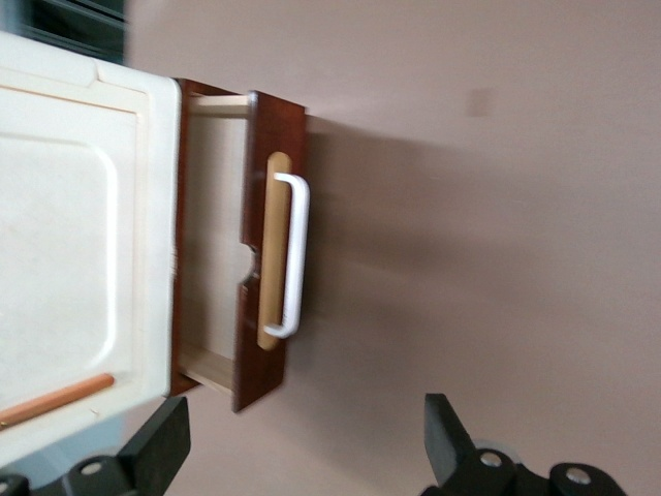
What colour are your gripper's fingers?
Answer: My gripper's fingers are black.
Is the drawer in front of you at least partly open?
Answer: Yes, the drawer is pulled partly open.
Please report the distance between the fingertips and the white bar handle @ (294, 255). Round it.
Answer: It's 25 centimetres.
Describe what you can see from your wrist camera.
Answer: A small dark reddish-brown wooden drawer with a white handle on a light wood strip sticks out from under a white top. An orange-brown stick lies on the white surface, and a plain pinkish-beige surface fills the right side of the view. Two black gripper fingers show along the bottom edge.
